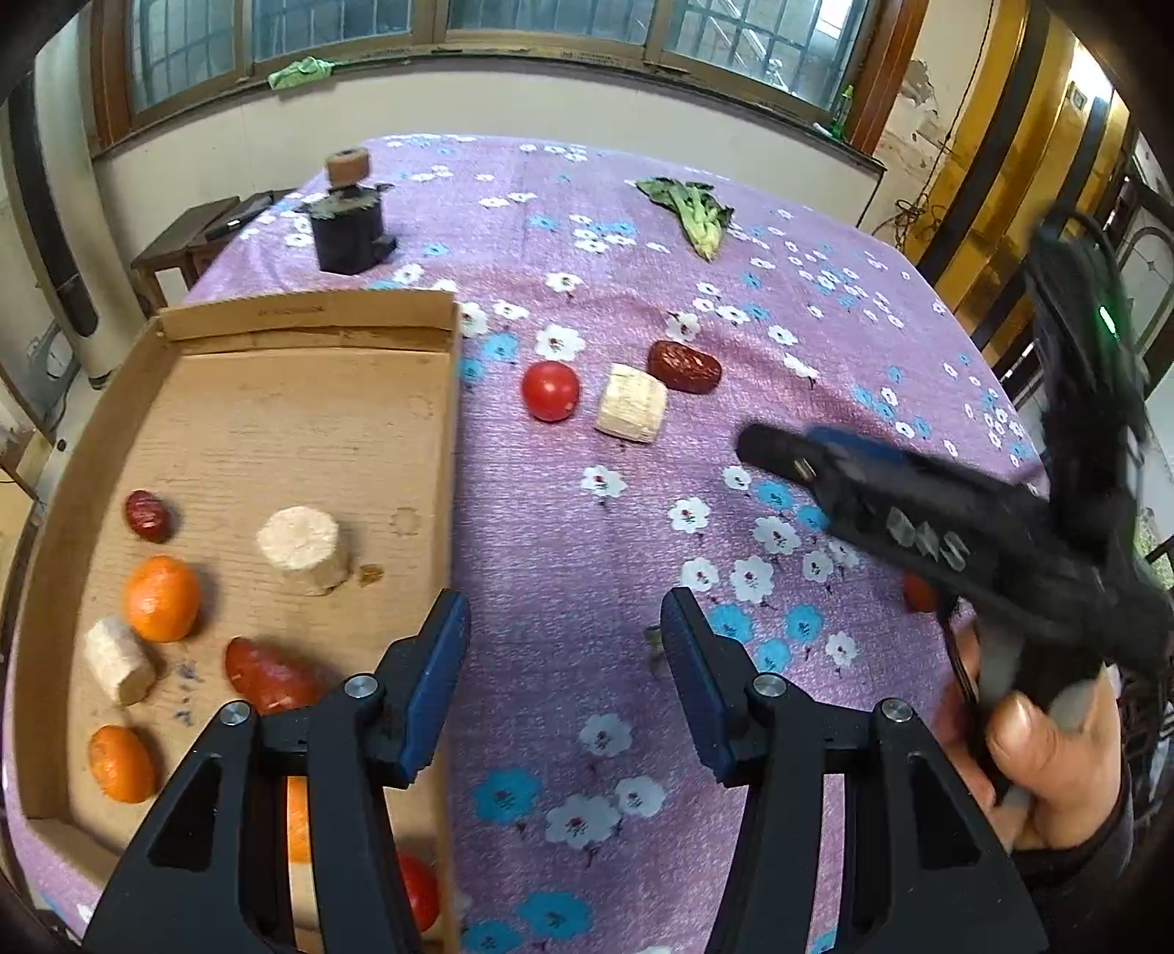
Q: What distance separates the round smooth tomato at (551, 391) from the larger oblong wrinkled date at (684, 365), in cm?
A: 8 cm
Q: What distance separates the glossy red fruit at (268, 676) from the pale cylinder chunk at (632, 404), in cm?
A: 19 cm
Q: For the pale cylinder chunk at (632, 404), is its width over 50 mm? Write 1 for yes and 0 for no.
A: 0
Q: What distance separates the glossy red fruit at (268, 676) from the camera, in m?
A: 0.11 m
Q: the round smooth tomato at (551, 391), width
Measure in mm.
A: 30 mm
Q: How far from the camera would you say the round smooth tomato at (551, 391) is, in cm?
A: 22 cm
